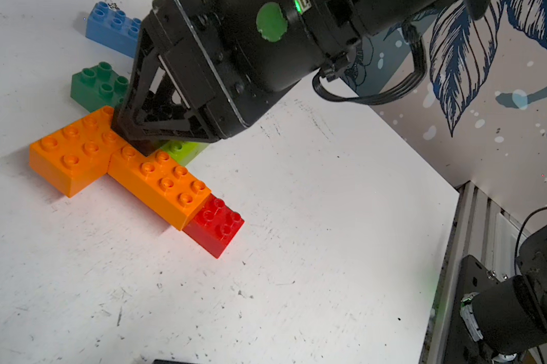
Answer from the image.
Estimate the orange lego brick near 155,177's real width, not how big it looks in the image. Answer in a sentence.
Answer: Side to side, the width of the orange lego brick near 155,177 is about 3.5 centimetres.
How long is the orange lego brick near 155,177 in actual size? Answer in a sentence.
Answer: The longest measurement of the orange lego brick near 155,177 is around 6.4 centimetres.
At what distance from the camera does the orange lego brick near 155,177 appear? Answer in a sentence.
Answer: The orange lego brick near 155,177 lies at roughly 23.8 centimetres from the camera.
